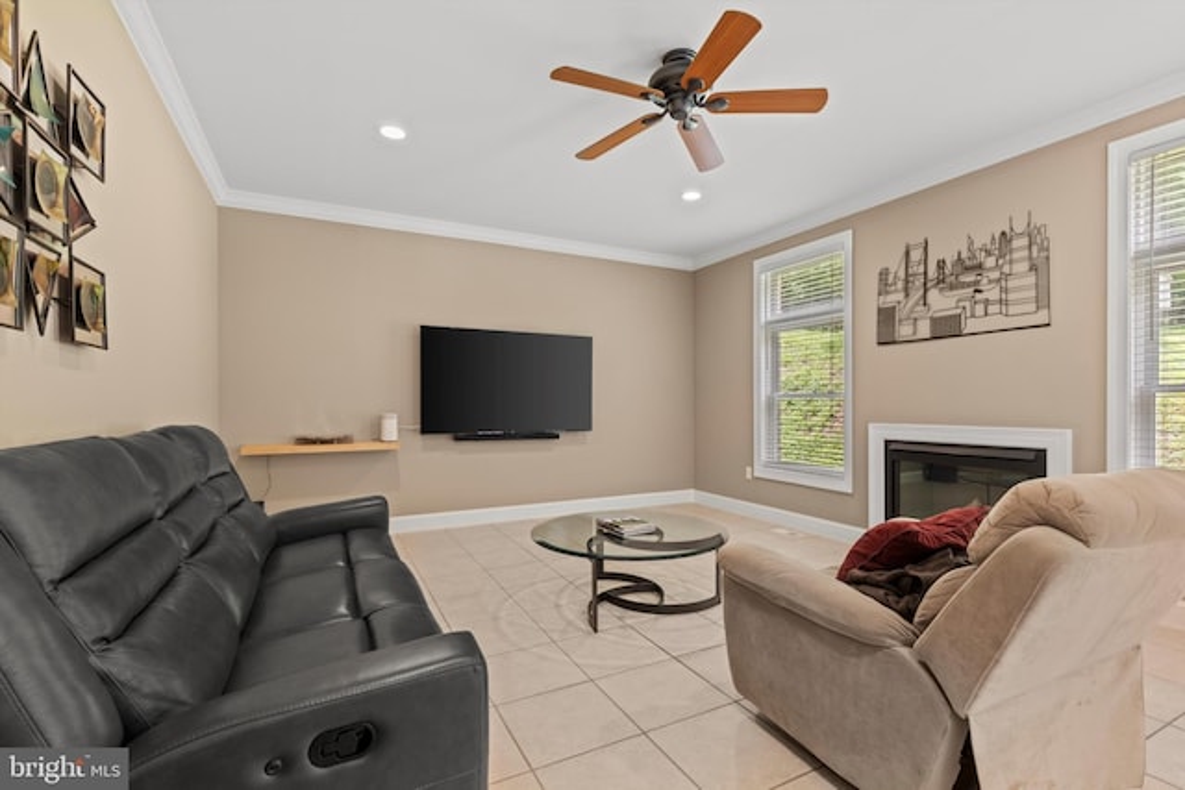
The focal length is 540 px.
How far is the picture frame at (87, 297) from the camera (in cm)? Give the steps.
Opposite edges: (88, 263), (89, 347)
True span ≈ 28.2 cm
Span in the image = √((89 − 88)² + (347 − 263)²) = 84 px
Depth = focal length × true span ÷ span in the image = 540 × 28.2 ÷ 84 = 181.3 cm
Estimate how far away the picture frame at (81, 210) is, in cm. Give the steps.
Opposite edges: (72, 177), (74, 241)
True span ≈ 20.6 cm
Span in the image = √((74 − 72)² + (241 − 177)²) = 64 px
Depth = focal length × true span ÷ span in the image = 540 × 20.6 ÷ 64 = 173.8 cm
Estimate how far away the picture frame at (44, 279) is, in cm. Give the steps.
Opposite edges: (38, 238), (42, 335)
True span ≈ 28.1 cm
Span in the image = √((42 − 38)² + (335 − 238)²) = 97 px
Depth = focal length × true span ÷ span in the image = 540 × 28.1 ÷ 97 = 156.4 cm
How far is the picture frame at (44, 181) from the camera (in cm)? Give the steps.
Opposite edges: (24, 123), (64, 240)
True span ≈ 35.6 cm
Span in the image = √((64 − 24)² + (240 − 123)²) = 124 px
Depth = focal length × true span ÷ span in the image = 540 × 35.6 ÷ 124 = 155.0 cm
